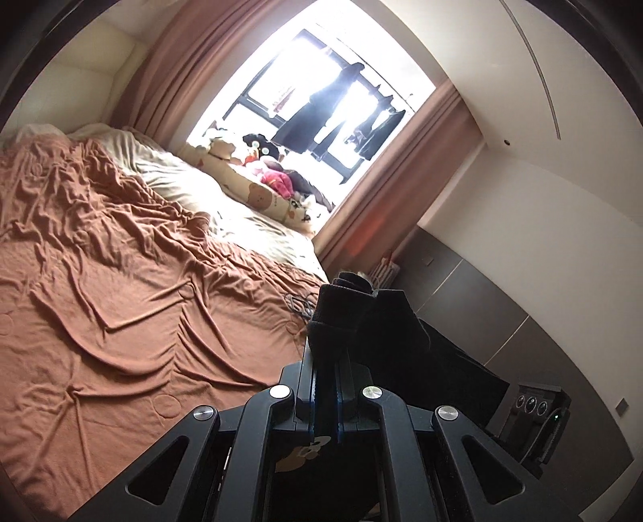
**Can you tell how far the surface at <505, 365> is from the camera?**
Looks like 1.14 m.

**What depth would a depth sensor at the camera report for the surface at <220, 402>?**
The camera is 0.44 m from the surface at <220, 402>.

**Taking depth into account, what's the distance between the surface at <505, 365> and the surface at <428, 291>?**
Approximately 0.87 m.

**Does the camera see the surface at <489, 339> from a shorter distance than the surface at <271, 134>?**
yes

